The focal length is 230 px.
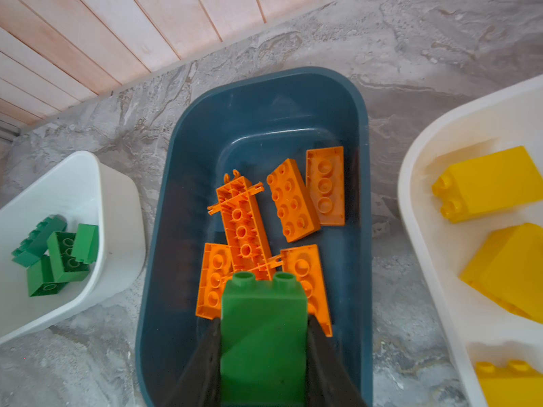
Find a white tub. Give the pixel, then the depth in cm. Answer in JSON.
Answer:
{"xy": [64, 183], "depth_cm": 28.2}

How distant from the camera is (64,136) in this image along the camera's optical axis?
390 mm

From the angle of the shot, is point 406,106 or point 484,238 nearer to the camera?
point 484,238

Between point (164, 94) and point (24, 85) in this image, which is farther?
point (24, 85)

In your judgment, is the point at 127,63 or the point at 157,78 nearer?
the point at 157,78

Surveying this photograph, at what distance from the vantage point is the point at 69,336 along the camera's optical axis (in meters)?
0.286

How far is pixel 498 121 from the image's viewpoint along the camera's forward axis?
0.143 m

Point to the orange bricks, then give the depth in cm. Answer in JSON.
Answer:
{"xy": [293, 204], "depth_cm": 19.8}

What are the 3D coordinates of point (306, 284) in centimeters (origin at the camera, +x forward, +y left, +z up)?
(18.7, -2.8, -6.1)

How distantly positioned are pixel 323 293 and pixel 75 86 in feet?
1.740

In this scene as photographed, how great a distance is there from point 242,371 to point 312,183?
15.0 centimetres

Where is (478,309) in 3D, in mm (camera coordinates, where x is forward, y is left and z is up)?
(160, -136, -65)

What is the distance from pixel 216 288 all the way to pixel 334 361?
16.7 cm

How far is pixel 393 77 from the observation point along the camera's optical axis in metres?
0.213

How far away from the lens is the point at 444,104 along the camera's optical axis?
0.194m

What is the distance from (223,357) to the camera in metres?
0.080

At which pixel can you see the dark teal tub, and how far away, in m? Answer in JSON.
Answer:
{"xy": [265, 116], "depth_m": 0.221}

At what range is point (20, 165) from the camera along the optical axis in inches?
16.85

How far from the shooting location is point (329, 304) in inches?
7.41

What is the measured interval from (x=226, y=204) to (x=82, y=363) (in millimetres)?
270

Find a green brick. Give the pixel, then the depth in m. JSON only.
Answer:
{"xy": [264, 338], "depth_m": 0.082}
